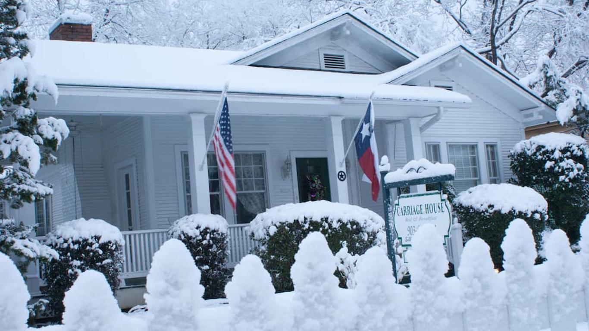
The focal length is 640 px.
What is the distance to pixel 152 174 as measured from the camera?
11.8m

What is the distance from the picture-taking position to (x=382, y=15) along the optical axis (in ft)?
89.5

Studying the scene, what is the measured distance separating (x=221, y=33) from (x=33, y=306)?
23.4 meters

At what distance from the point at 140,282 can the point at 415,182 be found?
6.46 metres

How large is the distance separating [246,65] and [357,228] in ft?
16.1

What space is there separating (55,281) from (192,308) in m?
6.25

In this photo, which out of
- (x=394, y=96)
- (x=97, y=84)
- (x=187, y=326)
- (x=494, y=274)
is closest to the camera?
(x=187, y=326)

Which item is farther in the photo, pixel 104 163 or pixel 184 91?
pixel 104 163

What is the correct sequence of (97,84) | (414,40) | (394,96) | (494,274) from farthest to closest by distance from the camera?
1. (414,40)
2. (394,96)
3. (97,84)
4. (494,274)

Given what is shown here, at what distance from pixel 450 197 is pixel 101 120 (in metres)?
7.65

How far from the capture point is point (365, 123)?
9.55 metres

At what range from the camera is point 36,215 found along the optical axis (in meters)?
15.0

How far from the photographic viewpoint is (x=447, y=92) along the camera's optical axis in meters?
13.7

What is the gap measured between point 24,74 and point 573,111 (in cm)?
1334

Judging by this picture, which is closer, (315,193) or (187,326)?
(187,326)

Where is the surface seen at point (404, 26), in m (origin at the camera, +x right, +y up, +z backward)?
(4.52, 5.73, -26.17)

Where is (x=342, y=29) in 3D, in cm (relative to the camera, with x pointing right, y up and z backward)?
(107, 305, -1426)

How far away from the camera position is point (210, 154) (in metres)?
12.7

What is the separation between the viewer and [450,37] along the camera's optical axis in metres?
28.5

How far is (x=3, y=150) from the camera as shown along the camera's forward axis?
721cm

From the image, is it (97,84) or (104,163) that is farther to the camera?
(104,163)

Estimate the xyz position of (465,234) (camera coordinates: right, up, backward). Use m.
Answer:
(3.47, -1.40, -12.95)

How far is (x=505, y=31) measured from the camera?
26719mm
